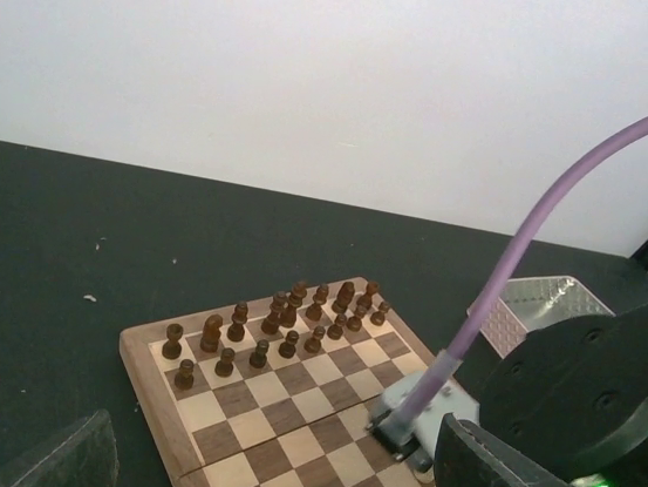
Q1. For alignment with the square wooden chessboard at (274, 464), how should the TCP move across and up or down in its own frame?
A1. In the tool frame, pointing the fingers straight at the square wooden chessboard at (274, 464) calls for a shift of 4 mm left and 202 mm down.

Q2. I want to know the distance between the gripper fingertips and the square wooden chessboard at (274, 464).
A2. Measured at the fingertips, my distance to the square wooden chessboard is 274 mm.

